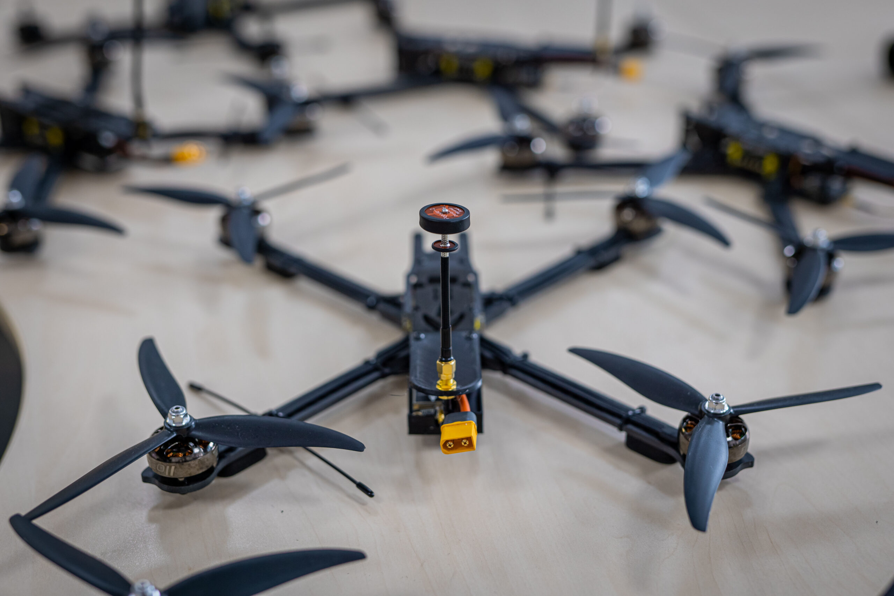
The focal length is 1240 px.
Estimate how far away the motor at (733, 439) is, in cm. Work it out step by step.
Endpoints: (678, 438), (749, 440)
True span ≈ 3.4 cm
Span in the image = √((749 - 678)² + (440 - 438)²) = 71 px
Depth = focal length · true span / span in the image = 1240 · 3.4 / 71 = 59.4 cm
